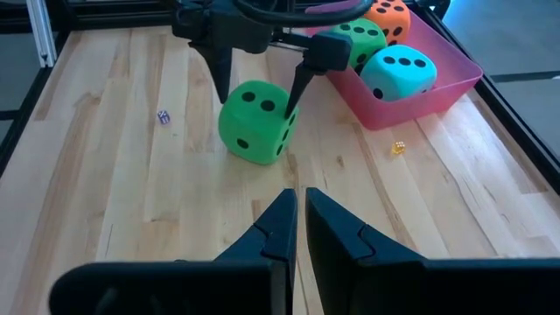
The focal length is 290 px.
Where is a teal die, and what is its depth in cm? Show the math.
Pixel: (399, 73)
Edge pixels: (365, 82), (431, 61)
Span in pixels = sqrt((431 - 365)^2 + (82 - 61)^2) = 69 px
Actual span ≈ 9.4 cm
Depth = focal length * actual span / span in pixels = 290 * 9.4 / 69 = 39.5 cm
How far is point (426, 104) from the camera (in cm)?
41.8
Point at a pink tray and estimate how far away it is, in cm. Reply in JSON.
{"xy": [380, 114], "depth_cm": 39.9}
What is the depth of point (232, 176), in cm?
37.8
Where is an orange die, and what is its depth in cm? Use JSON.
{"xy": [388, 13], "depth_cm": 46.2}
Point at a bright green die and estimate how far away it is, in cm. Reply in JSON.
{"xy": [255, 130], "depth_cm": 33.3}
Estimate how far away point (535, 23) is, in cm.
218.6
